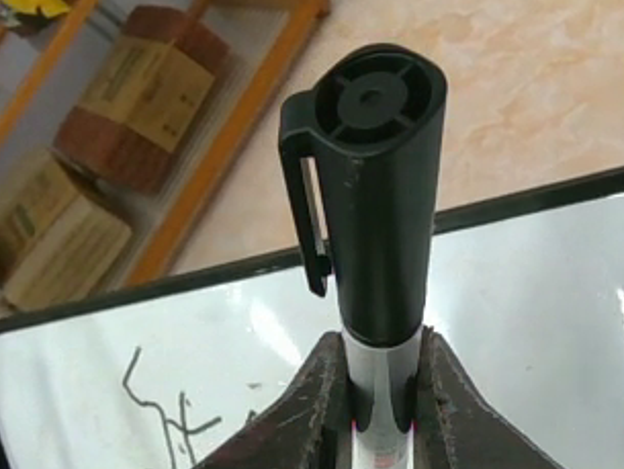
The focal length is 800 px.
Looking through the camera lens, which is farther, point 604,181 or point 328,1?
point 328,1

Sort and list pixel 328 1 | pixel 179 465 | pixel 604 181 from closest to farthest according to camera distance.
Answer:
pixel 604 181 → pixel 179 465 → pixel 328 1

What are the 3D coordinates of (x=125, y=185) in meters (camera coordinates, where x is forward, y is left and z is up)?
(0.682, 0.151, 0.040)

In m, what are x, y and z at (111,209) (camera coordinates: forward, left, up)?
(0.677, 0.161, 0.020)

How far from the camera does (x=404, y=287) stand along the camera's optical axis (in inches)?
3.66

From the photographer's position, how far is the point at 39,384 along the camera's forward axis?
33.4cm

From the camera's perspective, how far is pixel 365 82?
2.89 inches

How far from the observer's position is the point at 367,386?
11.8cm

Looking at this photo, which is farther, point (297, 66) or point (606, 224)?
point (297, 66)

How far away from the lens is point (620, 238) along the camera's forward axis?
0.608ft

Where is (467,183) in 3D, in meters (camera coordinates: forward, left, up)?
(0.500, -0.099, 0.032)

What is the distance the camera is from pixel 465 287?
0.213m

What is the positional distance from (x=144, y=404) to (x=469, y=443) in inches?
8.86

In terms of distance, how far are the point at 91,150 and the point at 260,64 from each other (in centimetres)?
15.5

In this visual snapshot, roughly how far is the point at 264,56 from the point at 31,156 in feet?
0.743

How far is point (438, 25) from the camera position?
589 mm

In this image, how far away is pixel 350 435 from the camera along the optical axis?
0.393 feet

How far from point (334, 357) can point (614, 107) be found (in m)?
0.378

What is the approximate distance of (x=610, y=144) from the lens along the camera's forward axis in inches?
17.40

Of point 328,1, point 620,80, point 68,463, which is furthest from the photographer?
point 328,1

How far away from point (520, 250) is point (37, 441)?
0.232 m

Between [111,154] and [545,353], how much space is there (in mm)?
521

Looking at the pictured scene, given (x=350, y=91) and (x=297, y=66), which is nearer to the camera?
(x=350, y=91)
